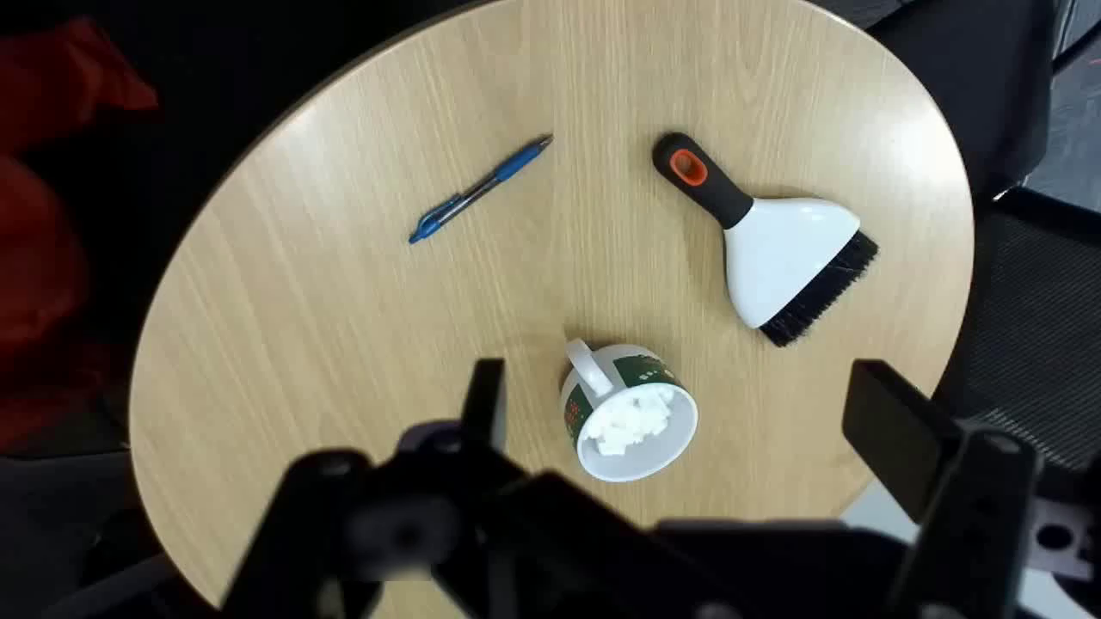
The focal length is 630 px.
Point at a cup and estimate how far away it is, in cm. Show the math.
Position in the image: (621, 372)
Edges: (559, 407), (696, 420)
Size in pixels = √((696 - 559)² + (420 - 407)²) = 138 px
Physical size ≈ 13.4 cm
Depth = focal length × physical size / size in pixels = 630 × 13.4 / 138 = 61.2 cm
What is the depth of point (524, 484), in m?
0.096
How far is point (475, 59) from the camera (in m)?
0.459
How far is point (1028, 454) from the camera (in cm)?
11.3
